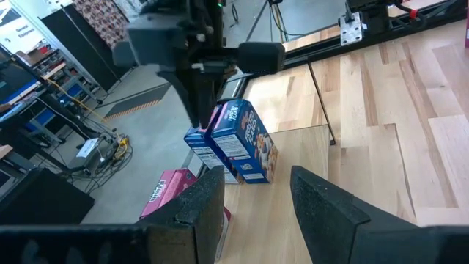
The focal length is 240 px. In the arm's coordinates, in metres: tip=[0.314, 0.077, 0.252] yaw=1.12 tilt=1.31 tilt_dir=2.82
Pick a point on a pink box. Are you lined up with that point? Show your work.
Pink box: at (178, 179)
Going straight down, the gripper lands: below the image
Gap right in the image ≈ -0.135 m
Gap up in the image ≈ 0.126 m
Image right, in the arm's axes = (cos(yaw), sin(yaw)) = (cos(1.12), sin(1.12)) = (0.436, 0.900)
Image up, in the arm's axes = (-sin(yaw), cos(yaw)) = (-0.900, 0.436)
Move = gap right × image right + gap up × image up = -0.135 × (0.436, 0.900) + 0.126 × (-0.900, 0.436) = (-0.172, -0.067) m
Goal = tip + move = (0.314, 0.077) + (-0.172, -0.067) = (0.142, 0.010) m
Length of the move = √((-0.172)² + (-0.067)²) = 0.185 m
Lined up (within 0.02 m)? 0.185 ≥ 0.02, so no
